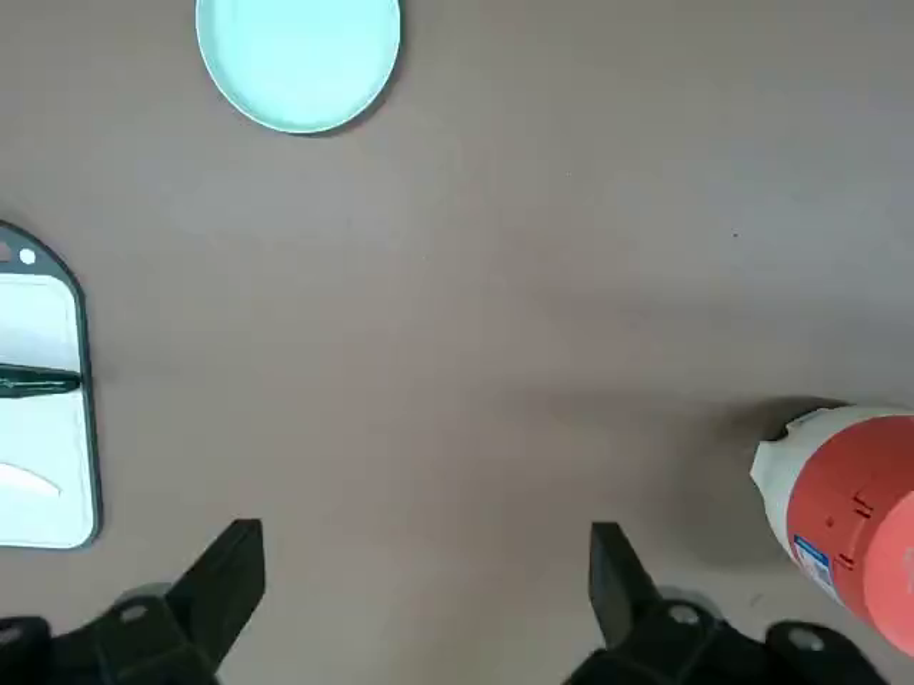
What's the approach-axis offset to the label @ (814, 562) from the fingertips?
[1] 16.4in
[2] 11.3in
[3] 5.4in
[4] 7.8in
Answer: [2]
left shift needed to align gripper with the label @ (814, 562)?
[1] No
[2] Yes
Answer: [1]
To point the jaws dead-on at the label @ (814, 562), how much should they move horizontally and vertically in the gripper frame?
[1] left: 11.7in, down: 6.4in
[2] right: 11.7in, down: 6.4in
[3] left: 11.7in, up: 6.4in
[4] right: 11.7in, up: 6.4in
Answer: [2]
